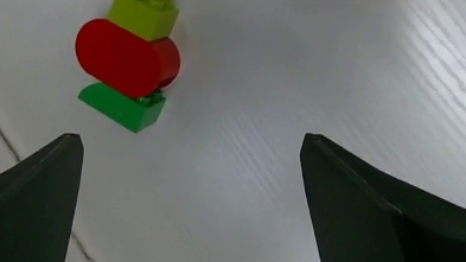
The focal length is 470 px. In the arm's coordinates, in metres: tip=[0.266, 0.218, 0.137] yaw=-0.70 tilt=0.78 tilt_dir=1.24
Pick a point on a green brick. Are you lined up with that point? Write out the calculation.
Green brick: at (139, 11)
Where the gripper would land if lowered straight down: (276, 77)
Error right in the image ≈ -0.079 m
Error up in the image ≈ 0.042 m
Image right, in the arm's axes = (cos(yaw), sin(yaw)) = (cos(-0.70), sin(-0.70)) = (0.765, -0.644)
Image up, in the arm's axes = (-sin(yaw), cos(yaw)) = (0.644, 0.765)
Move = error right · image right + error up · image up = -0.079 · (0.765, -0.644) + 0.042 · (0.644, 0.765) = (-0.033, 0.083) m
Target = tip + move = (0.266, 0.218) + (-0.033, 0.083) = (0.233, 0.301) m
Distance to move = √((-0.033)² + 0.083²) = 0.089 m
Lined up (within 0.02 m)? 0.089 ≥ 0.02, so no
